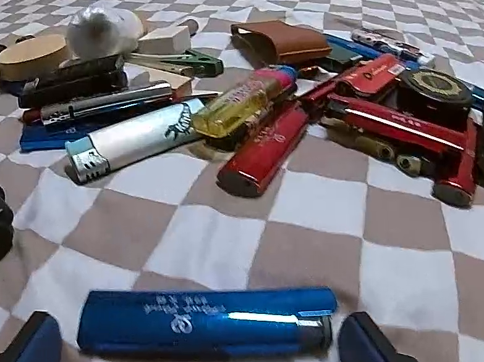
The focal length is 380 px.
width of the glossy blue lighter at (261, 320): 0.8in
